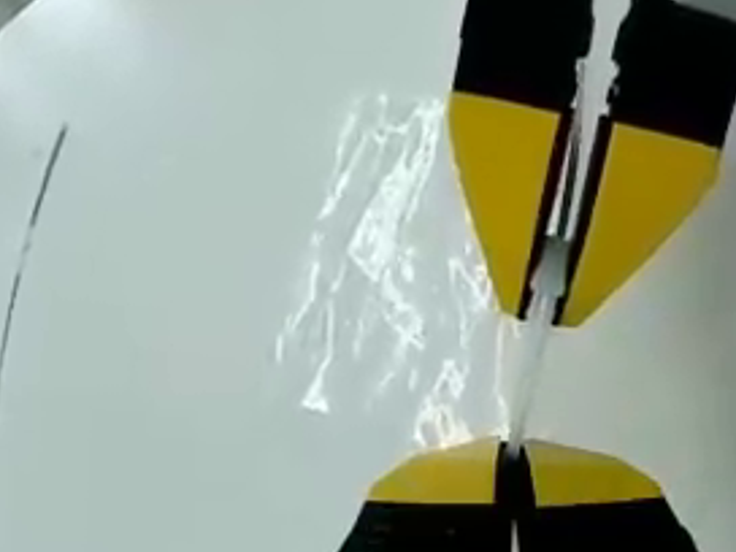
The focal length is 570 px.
Operator: Which of the white table near (x=136, y=339) and the spot at (x=253, y=442) is at the greater distance from the camera?
Robot: white table near (x=136, y=339)
Operator: Depth ordering question: the spot at (x=483, y=363) in front of the spot at (x=445, y=25) relative to the camera? Yes or no?
Robot: Yes.
Operator: Tell me the distance from the camera to the spot at (x=667, y=434). Answer in cm.
Robot: 18.5
Operator: Estimate how far the spot at (x=253, y=442) lies from the white table near (x=136, y=339) in the physical scene. Answer in cm.
Robot: 12.1
Operator: What depth does the camera see the spot at (x=442, y=409) at, in cm?
Robot: 23.4
Operator: Estimate, in the real 3D scene, the distance from the spot at (x=445, y=25) to the spot at (x=713, y=217). Answer in cm.
Robot: 19.7
Operator: What distance separates the spot at (x=453, y=426) from the camera, in cm?
Robot: 23.0
